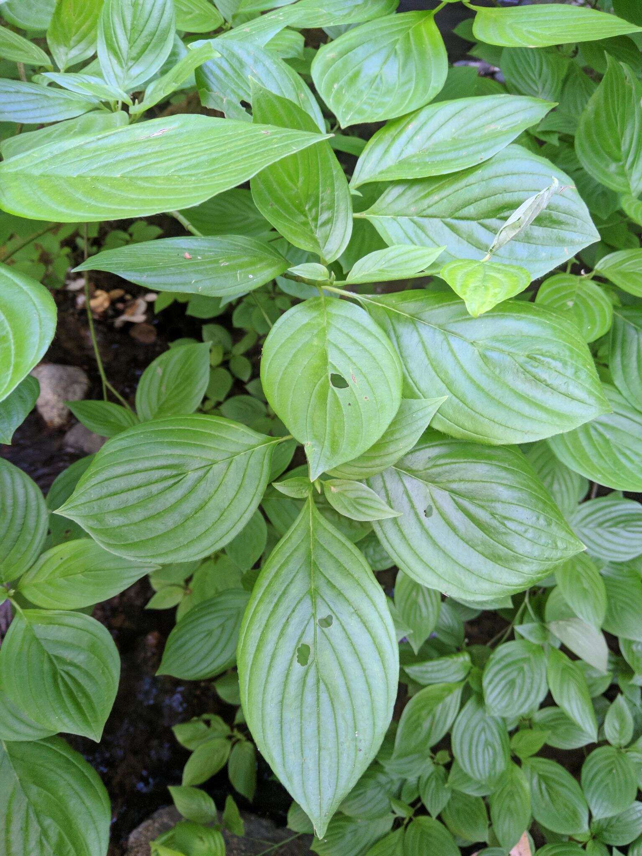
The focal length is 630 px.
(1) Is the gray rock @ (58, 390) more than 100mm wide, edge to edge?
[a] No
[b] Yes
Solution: [a] No
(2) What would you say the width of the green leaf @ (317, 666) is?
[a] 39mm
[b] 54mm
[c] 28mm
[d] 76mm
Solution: [b] 54mm
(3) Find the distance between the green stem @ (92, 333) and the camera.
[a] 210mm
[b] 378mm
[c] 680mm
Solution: [b] 378mm
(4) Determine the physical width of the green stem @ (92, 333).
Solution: 3mm.
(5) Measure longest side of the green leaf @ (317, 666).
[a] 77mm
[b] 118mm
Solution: [b] 118mm
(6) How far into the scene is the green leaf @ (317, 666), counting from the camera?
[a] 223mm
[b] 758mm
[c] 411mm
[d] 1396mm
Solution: [a] 223mm
